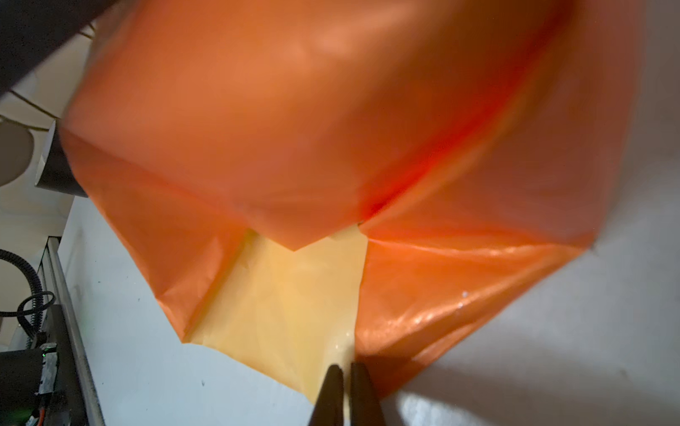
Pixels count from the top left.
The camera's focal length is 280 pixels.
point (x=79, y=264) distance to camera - 36.7cm
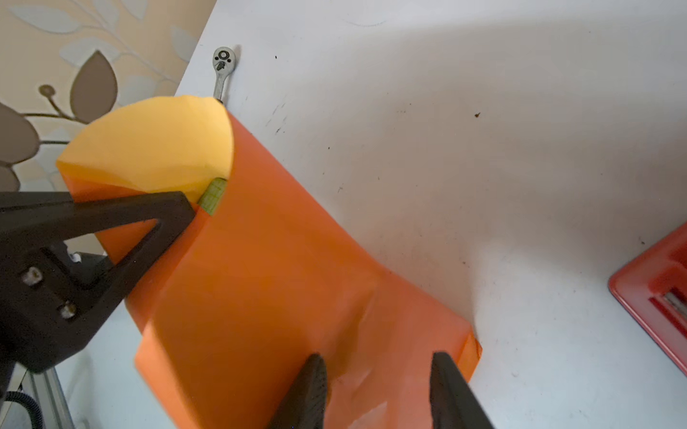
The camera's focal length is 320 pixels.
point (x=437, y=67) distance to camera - 26.2cm
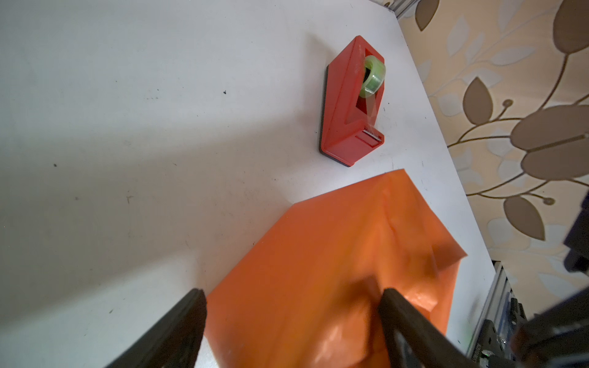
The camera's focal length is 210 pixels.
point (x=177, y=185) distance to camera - 17.8cm
